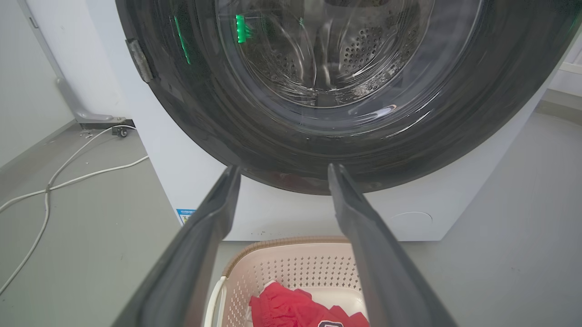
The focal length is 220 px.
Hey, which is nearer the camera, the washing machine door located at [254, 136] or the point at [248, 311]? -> Looks like the washing machine door located at [254, 136].
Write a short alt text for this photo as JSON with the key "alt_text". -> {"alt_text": "A gripper reaching over a pale basket of red fabric in front of a white front-loading washing machine on a grey floor"}
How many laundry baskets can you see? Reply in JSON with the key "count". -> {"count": 1}
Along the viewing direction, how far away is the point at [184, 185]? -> Maybe 41.3 cm.
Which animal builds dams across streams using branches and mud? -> The beaver
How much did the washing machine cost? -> I can't tell its price from a photo.
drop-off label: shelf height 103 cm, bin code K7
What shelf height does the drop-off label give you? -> The label gives a shelf height of 103 cm.
